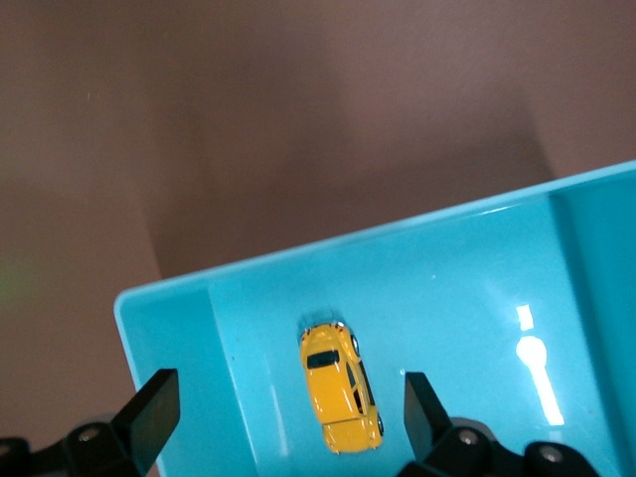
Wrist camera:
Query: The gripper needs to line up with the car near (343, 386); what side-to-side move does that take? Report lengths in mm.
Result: 29 mm to the right.
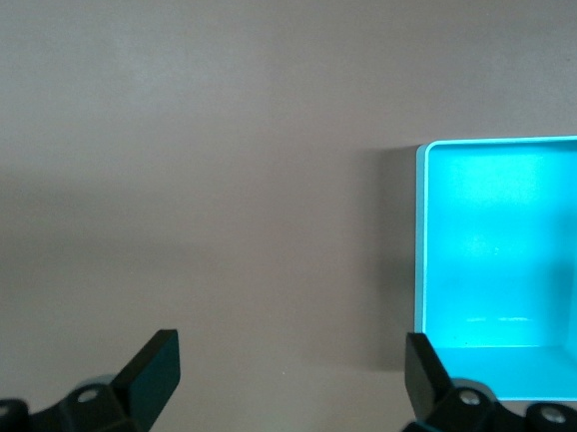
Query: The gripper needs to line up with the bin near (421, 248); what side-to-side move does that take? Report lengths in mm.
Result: 134 mm to the right.
